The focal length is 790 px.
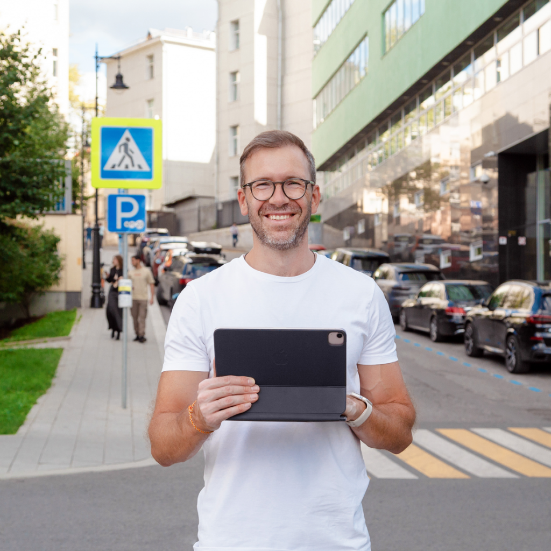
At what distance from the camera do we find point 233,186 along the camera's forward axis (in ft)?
208

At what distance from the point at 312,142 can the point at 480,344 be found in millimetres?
42055

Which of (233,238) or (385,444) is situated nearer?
(385,444)

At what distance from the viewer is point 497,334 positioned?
15.6m

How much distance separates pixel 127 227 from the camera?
1125cm

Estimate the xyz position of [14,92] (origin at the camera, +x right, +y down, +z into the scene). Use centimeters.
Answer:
(-426, -298, 1294)

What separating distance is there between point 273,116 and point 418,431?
179 feet

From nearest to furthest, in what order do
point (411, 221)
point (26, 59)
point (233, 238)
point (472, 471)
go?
point (472, 471), point (26, 59), point (411, 221), point (233, 238)

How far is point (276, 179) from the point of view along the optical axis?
102 inches

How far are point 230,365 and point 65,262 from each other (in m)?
23.5

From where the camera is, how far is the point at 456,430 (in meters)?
9.73

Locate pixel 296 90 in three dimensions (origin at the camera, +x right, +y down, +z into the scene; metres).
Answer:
(1.65, -14.32, 61.34)

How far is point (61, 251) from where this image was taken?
25.0m

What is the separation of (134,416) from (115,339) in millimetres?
8731

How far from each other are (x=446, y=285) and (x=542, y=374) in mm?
5175

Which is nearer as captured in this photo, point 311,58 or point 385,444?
point 385,444

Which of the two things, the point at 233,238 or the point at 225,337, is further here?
the point at 233,238

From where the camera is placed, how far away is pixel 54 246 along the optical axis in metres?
24.2

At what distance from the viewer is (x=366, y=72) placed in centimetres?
4081

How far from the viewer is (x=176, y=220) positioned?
69125 millimetres

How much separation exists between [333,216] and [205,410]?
4969cm

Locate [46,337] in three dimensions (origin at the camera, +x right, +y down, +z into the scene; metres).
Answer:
(-5.37, 1.46, 18.56)

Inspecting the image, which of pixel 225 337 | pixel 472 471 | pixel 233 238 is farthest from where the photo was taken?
pixel 233 238
